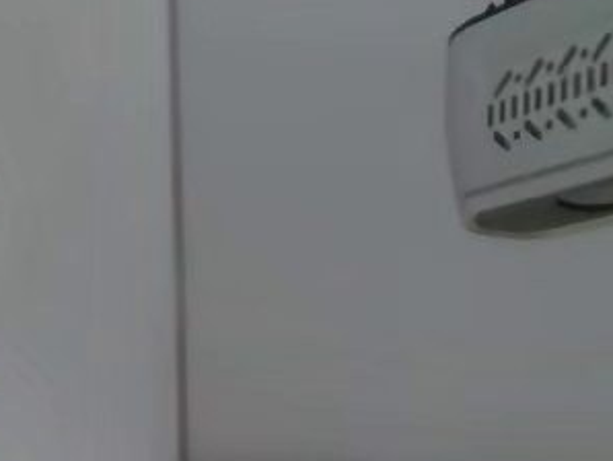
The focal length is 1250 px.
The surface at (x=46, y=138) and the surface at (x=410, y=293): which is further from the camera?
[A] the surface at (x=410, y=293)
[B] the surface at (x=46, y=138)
[A] the surface at (x=410, y=293)
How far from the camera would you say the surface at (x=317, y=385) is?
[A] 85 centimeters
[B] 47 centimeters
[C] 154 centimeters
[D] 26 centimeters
[A] 85 centimeters
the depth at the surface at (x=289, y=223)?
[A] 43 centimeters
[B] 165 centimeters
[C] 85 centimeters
[C] 85 centimeters
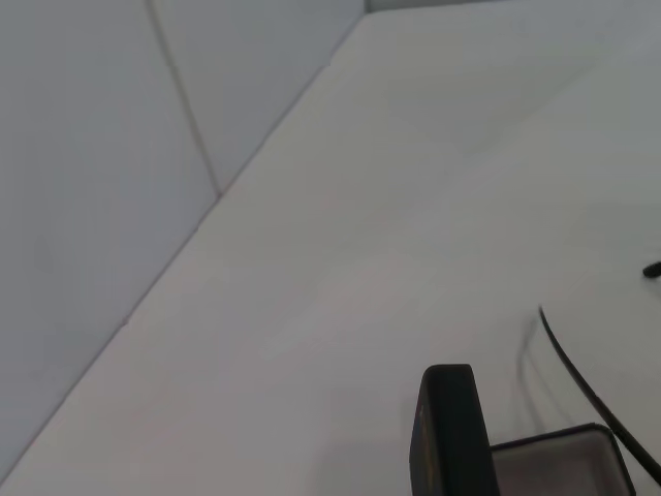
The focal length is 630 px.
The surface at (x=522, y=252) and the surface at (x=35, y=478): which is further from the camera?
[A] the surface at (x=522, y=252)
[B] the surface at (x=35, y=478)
[A] the surface at (x=522, y=252)
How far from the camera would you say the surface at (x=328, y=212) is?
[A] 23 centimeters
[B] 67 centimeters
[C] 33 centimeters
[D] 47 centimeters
[D] 47 centimeters
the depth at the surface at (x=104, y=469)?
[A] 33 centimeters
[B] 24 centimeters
[A] 33 centimeters
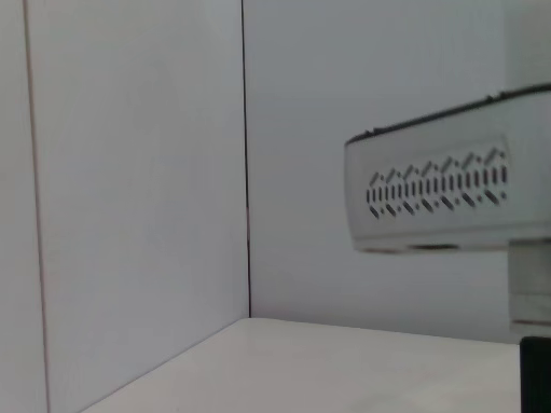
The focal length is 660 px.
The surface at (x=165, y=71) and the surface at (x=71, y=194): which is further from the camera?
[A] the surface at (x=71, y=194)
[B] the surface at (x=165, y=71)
[B] the surface at (x=165, y=71)
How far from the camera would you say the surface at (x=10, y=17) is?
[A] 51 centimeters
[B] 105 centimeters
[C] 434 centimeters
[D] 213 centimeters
[A] 51 centimeters
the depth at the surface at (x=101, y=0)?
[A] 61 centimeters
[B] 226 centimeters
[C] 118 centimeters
[A] 61 centimeters
